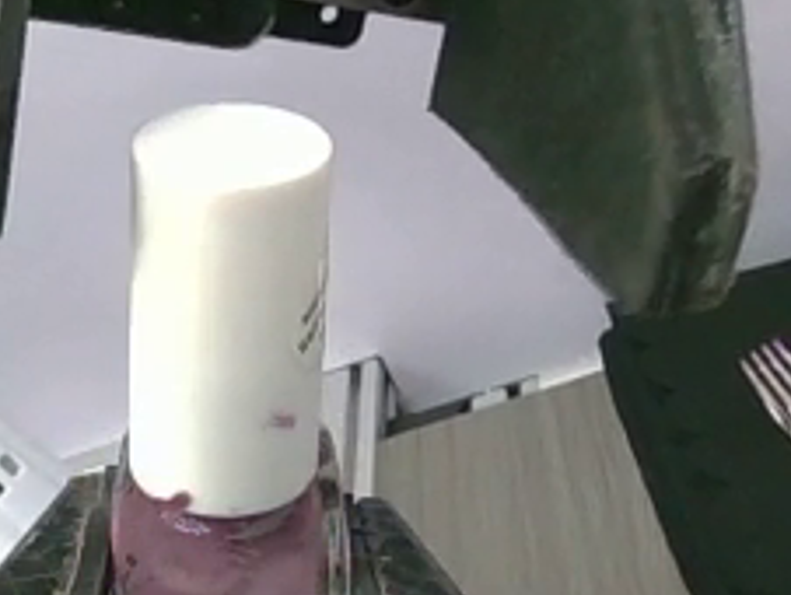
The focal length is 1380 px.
Question: If this photo were flipped horizontally, which side would the white cap near 232,180 be on, right or left?
(1) right
(2) left
Answer: 1

Question: Moving the white cap near 232,180 the least distance sideways to touch a side border, which border, right or left, would it touch?
(1) left
(2) right
Answer: 1

